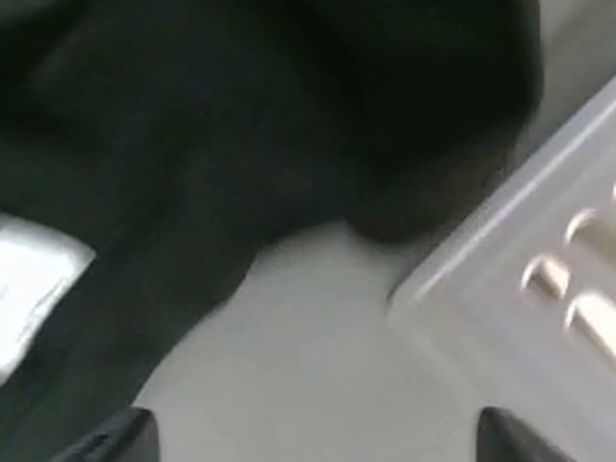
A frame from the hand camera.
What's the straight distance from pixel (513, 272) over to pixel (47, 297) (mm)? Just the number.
88
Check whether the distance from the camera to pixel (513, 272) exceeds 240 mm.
No
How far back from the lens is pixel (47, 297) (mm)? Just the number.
163
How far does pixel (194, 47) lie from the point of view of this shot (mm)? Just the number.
149
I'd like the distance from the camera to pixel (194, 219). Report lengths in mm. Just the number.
165
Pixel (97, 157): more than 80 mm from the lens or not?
Yes
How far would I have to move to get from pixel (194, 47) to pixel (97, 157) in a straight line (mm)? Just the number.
25
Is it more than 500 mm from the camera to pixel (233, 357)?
No
